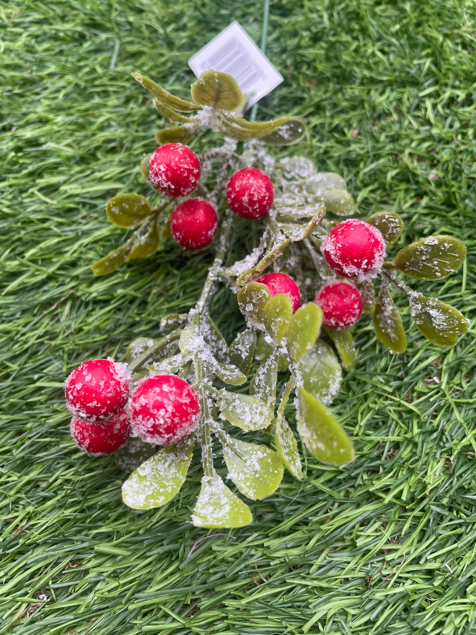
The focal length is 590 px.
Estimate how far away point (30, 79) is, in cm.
26.1
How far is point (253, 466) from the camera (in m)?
0.168
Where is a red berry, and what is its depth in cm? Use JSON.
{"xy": [164, 409], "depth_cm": 15.8}
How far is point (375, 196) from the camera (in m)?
0.239
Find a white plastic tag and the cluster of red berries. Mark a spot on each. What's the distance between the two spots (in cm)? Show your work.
White plastic tag: pixel (238, 62), depth ~ 23.7 cm
Cluster of red berries: pixel (127, 409), depth ~ 17.3 cm
Offset across the image ~ 13.4 cm
Depth offset = 23.7 - 17.3 = 6.4 cm
Total distance = sqrt(offset across the image**2 + depth offset**2) = sqrt(13.4**2 + 6.4**2) = 14.8 cm
